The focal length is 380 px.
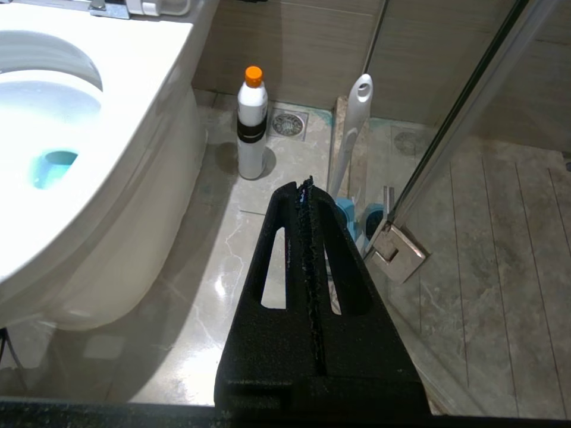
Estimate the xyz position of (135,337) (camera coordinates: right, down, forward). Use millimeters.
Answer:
(-277, 227, 687)

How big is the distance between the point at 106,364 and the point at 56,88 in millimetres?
467

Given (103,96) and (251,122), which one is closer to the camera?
(103,96)

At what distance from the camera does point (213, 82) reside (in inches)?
39.76

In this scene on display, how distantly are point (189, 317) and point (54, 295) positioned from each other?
0.32 metres

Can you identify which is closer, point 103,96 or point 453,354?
point 103,96

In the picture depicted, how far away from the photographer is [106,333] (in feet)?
2.25

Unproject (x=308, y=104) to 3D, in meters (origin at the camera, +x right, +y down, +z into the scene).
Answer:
(0.058, -0.294, 1.036)

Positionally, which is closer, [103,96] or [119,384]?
[103,96]

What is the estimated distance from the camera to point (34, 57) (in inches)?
20.23

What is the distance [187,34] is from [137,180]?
21.3cm

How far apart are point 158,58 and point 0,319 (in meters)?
0.35

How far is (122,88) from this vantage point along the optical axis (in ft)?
1.48

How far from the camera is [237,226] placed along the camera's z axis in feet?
2.71

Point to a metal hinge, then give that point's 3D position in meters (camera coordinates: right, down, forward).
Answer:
[395, 252], at (0.123, 0.044, 0.444)

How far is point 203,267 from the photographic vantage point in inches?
30.34

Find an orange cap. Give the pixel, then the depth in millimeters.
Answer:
(253, 77), 687 millimeters

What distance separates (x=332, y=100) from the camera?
1.02 meters

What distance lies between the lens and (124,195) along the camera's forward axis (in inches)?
17.19
